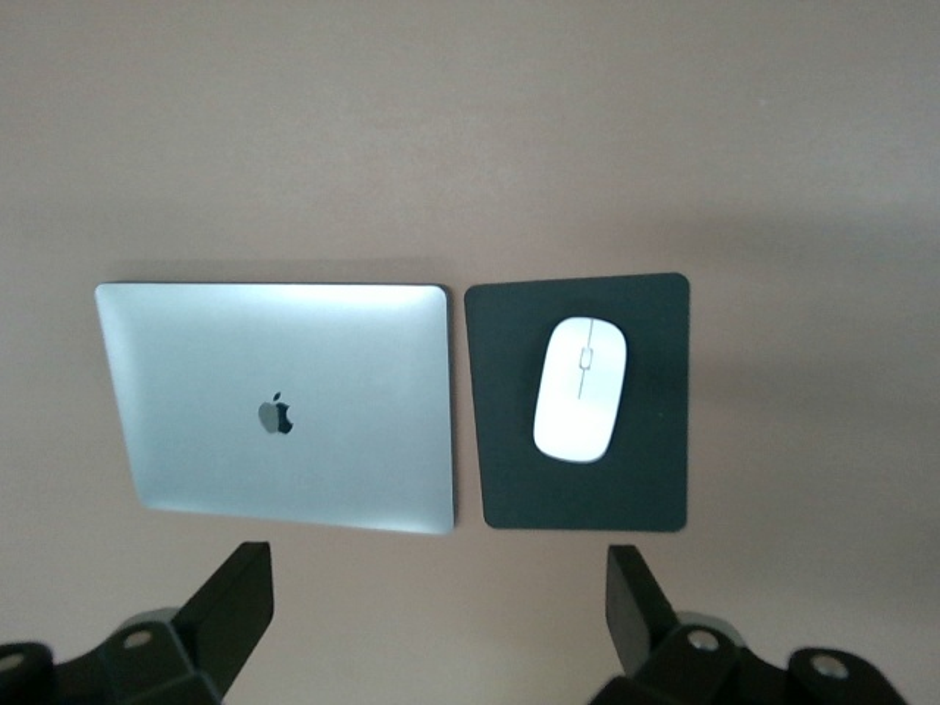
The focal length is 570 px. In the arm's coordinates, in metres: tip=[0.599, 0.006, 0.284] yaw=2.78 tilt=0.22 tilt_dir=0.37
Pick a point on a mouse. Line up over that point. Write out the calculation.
Mouse: pixel (585, 356)
Spot straight below the gripper: (523, 352)
Offset right in the picture ~ 0.046 m
Offset up in the picture ~ 0.003 m
Picture right, in the arm's axes = (cos(yaw), sin(yaw)) = (cos(2.78), sin(2.78)) = (-0.935, 0.354)
Picture up, in the arm's axes = (-sin(yaw), cos(yaw)) = (-0.354, -0.935)
Move = offset right * picture right + offset up * picture up = 0.046 * (-0.935, 0.354) + 0.003 * (-0.354, -0.935) = (-0.044, 0.013) m
Target = tip + move = (0.599, 0.006) + (-0.044, 0.013) = (0.555, 0.019) m
Distance to move = sqrt((-0.044)**2 + 0.013**2) = 0.046 m
Lined up before moving (within 0.02 m)? 0.046 >= 0.02, so no
